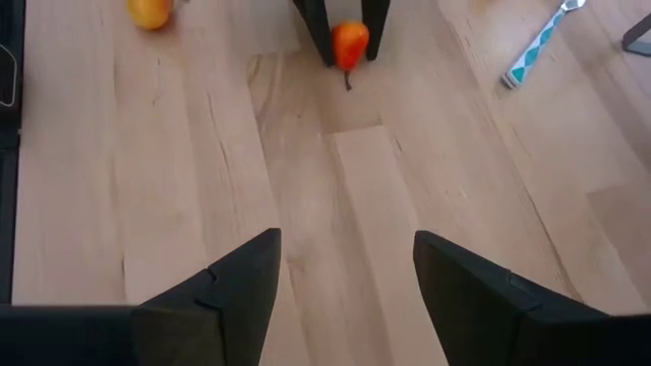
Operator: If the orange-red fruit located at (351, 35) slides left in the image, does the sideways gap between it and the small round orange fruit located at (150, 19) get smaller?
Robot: yes
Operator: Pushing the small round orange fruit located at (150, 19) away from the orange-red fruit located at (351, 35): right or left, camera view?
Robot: left
